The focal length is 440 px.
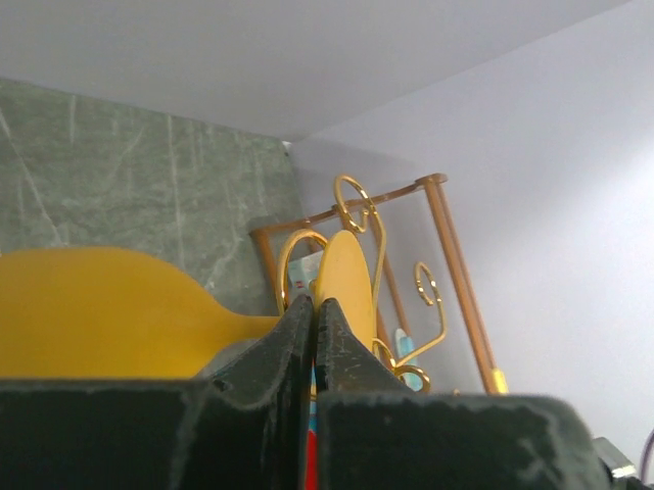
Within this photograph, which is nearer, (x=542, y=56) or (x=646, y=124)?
(x=646, y=124)

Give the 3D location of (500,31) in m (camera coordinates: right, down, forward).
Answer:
(0.276, -0.341, 0.694)

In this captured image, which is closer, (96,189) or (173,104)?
(96,189)

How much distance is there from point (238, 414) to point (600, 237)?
2.874 ft

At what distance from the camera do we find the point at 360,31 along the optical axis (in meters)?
0.569

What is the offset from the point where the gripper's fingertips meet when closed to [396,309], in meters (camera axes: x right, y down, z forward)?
(0.131, 0.100, 0.657)

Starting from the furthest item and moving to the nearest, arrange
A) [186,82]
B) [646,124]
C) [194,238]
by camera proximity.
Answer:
[646,124] → [194,238] → [186,82]

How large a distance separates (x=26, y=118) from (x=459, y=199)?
695mm

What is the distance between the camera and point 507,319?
2.766ft

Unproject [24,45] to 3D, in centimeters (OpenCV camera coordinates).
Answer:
(-27.7, -18.2, 40.5)

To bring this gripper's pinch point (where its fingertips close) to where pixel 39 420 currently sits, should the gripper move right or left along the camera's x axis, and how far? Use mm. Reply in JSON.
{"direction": "left", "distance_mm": 18}

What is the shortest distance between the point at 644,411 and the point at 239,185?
81.9 centimetres

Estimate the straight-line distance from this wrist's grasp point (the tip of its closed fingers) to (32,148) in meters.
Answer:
0.427

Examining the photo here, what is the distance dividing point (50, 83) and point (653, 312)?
37.35 inches

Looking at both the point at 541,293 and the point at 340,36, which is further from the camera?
the point at 541,293

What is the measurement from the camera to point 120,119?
55.2cm

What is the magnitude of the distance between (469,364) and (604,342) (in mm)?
246

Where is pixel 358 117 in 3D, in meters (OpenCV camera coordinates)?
(0.065, -0.264, 0.917)

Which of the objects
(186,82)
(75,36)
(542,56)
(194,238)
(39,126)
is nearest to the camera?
(75,36)

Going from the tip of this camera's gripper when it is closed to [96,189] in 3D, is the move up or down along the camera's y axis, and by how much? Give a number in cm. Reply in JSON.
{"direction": "up", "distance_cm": 8.0}

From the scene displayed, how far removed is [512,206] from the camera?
81.9 cm

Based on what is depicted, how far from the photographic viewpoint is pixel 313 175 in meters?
0.970

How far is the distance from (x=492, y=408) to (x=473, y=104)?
0.881 meters

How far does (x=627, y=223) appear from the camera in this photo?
0.747 m

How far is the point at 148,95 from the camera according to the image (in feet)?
1.866

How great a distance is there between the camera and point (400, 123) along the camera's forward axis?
88.5 cm

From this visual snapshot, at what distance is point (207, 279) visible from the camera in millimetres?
616
